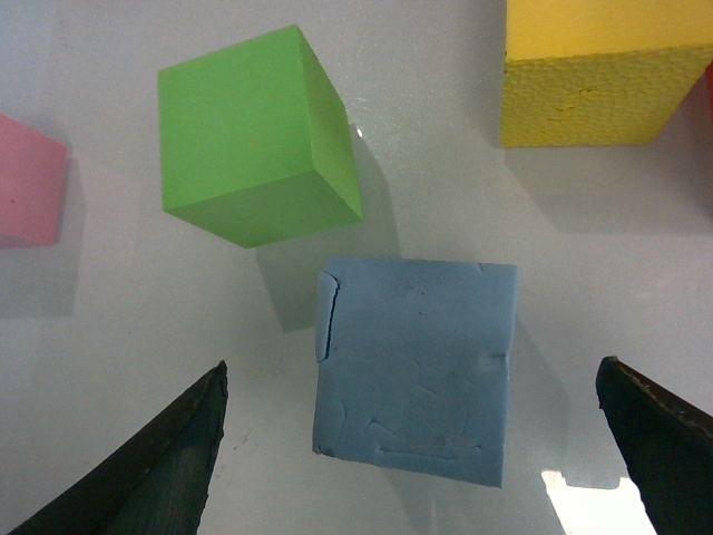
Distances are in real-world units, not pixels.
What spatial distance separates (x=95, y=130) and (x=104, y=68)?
0.137 ft

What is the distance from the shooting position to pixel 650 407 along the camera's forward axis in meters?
0.08

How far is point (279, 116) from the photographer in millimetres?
157

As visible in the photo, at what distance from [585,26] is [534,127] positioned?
0.05 metres

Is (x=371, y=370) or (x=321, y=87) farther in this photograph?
(x=321, y=87)

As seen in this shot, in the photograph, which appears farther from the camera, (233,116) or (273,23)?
(273,23)

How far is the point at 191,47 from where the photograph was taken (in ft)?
0.85

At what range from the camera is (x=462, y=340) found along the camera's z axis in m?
0.12

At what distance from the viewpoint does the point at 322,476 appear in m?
0.20

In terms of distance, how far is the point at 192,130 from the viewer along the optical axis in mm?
167

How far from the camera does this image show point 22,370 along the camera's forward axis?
253mm

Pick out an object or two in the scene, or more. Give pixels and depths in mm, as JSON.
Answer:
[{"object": "pale sky-blue foam cube", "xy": [414, 369], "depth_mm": 125}]

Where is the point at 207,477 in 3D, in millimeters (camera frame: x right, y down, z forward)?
(-31, 42, 91)

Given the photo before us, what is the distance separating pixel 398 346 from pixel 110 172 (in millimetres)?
221

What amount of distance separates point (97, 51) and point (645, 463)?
0.34 meters

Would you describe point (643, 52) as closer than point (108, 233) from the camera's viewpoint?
Yes

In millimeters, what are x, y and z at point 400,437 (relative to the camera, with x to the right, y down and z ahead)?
(12, 45, 122)

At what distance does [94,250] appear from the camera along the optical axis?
0.831 ft
